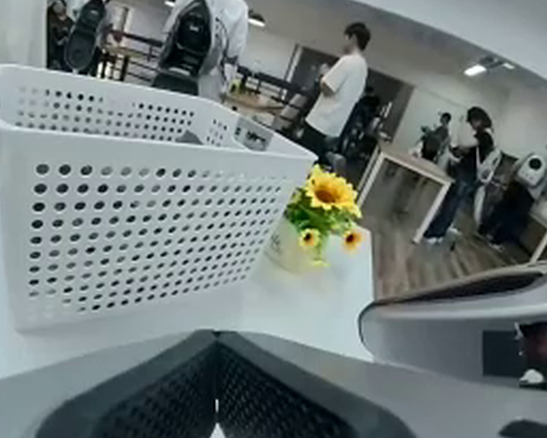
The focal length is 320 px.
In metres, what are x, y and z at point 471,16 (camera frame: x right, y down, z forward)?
(2.297, -2.148, 2.994)

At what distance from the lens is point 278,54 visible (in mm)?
4441

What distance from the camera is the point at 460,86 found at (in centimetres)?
417.3

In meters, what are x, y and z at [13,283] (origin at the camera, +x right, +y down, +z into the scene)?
(-0.212, 0.061, 0.215)

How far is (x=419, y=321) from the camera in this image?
12.2 centimetres

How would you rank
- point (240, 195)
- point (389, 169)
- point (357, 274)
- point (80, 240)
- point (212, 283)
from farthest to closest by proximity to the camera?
1. point (389, 169)
2. point (357, 274)
3. point (212, 283)
4. point (240, 195)
5. point (80, 240)

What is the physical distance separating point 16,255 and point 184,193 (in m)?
0.149

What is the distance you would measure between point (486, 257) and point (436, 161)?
1.339 metres

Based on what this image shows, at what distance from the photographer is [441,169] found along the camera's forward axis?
3547mm

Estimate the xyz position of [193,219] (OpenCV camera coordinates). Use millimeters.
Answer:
(-76, 1, 300)

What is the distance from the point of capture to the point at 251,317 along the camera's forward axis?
42.1 cm

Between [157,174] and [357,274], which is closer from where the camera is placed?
[157,174]

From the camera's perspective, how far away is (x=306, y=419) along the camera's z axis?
75 millimetres

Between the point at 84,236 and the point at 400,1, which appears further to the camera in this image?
the point at 400,1

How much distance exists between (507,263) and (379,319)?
486.9cm

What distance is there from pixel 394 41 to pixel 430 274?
3272 millimetres

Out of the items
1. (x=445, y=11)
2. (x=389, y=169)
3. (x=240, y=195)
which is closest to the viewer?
(x=240, y=195)

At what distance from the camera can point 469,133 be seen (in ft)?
11.224

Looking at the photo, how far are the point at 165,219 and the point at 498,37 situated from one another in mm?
4295

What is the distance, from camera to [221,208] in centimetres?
31.7

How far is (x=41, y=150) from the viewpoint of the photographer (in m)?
0.169

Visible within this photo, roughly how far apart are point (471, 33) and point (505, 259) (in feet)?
9.381

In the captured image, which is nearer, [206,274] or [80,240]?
[80,240]
